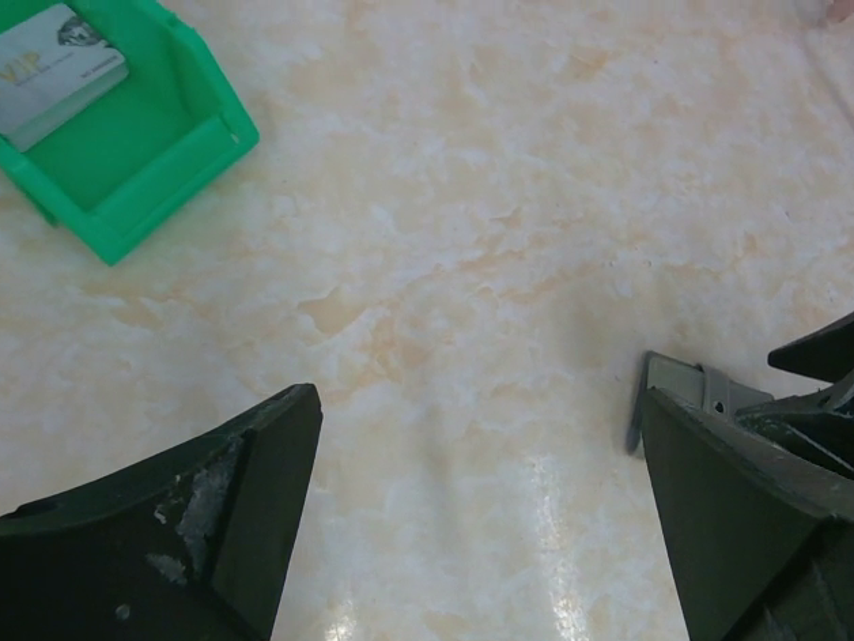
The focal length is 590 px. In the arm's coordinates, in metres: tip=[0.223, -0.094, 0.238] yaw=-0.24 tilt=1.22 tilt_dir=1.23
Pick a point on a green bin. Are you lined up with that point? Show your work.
Green bin: at (162, 163)
Going straight down, the gripper lands at: (374, 480)
Gap right in the image ≈ -0.136 m
Gap up in the image ≈ 0.165 m
Image right, in the arm's axes = (cos(yaw), sin(yaw)) = (cos(-0.24), sin(-0.24)) = (0.971, -0.238)
Image up, in the arm's axes = (-sin(yaw), cos(yaw)) = (0.238, 0.971)
Move = gap right × image right + gap up × image up = -0.136 × (0.971, -0.238) + 0.165 × (0.238, 0.971) = (-0.093, 0.193) m
Target = tip + move = (0.223, -0.094) + (-0.093, 0.193) = (0.130, 0.099) m
Distance to move = √((-0.093)² + 0.193²) = 0.214 m
Lined up (within 0.02 m)? 0.214 ≥ 0.02, so no
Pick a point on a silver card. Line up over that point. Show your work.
Silver card: at (33, 76)
Going straight down, the gripper lands at: (374, 480)
Gap right in the image ≈ -0.221 m
Gap up in the image ≈ 0.223 m
Image right, in the arm's axes = (cos(yaw), sin(yaw)) = (cos(-0.24), sin(-0.24)) = (0.971, -0.238)
Image up, in the arm's axes = (-sin(yaw), cos(yaw)) = (0.238, 0.971)
Move = gap right × image right + gap up × image up = -0.221 × (0.971, -0.238) + 0.223 × (0.238, 0.971) = (-0.162, 0.269) m
Target = tip + move = (0.223, -0.094) + (-0.162, 0.269) = (0.061, 0.175) m
Distance to move = √((-0.162)² + 0.269²) = 0.314 m
Lined up already (within 0.02 m)? 0.314 ≥ 0.02, so no
